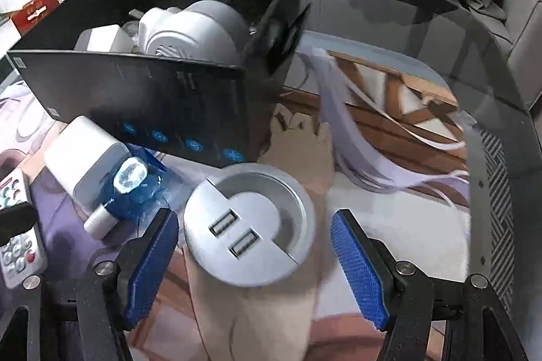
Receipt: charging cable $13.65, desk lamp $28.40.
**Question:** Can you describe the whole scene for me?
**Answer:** A gripper with blue pads is reaching over a surface with a colourful printed pattern. Near it are a round grey item with two USB ports, a white and blue item with a clear part, and a black box with white things inside. Part of a white remote control shows at the left edge.

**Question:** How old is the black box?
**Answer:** I can't tell its age from the photo.

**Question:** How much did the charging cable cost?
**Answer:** $13.65

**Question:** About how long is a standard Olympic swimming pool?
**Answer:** 50 metres

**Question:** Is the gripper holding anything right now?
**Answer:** No, its fingers are open and nothing is gripped between them.

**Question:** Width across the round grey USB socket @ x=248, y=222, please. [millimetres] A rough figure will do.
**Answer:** 53 millimeters

